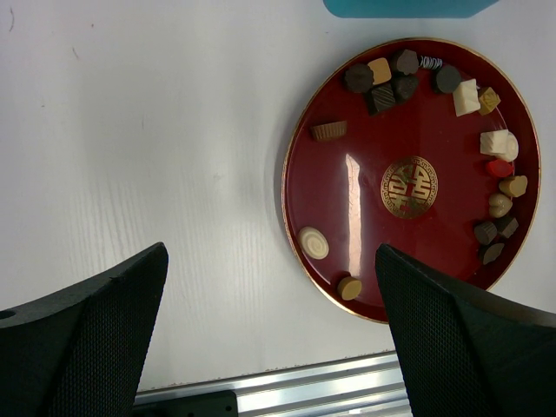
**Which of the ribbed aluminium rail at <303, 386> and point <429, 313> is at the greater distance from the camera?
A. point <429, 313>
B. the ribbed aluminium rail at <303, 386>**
B. the ribbed aluminium rail at <303, 386>

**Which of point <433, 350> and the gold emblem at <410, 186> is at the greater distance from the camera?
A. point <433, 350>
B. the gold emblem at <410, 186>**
B. the gold emblem at <410, 186>

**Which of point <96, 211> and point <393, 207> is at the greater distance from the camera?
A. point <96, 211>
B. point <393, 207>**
B. point <393, 207>

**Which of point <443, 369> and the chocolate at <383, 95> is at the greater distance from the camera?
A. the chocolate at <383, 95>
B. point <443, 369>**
A. the chocolate at <383, 95>

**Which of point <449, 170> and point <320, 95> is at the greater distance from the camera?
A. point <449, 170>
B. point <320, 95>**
A. point <449, 170>

